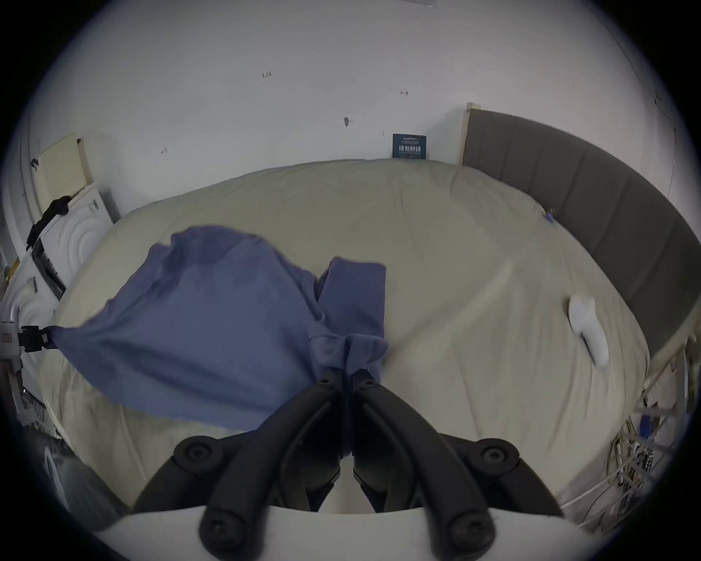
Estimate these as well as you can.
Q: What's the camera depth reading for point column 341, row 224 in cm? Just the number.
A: 39.8
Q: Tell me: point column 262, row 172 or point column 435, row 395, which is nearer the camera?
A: point column 435, row 395
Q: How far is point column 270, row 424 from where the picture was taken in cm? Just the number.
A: 5.9
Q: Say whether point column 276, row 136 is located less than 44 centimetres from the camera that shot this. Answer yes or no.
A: No
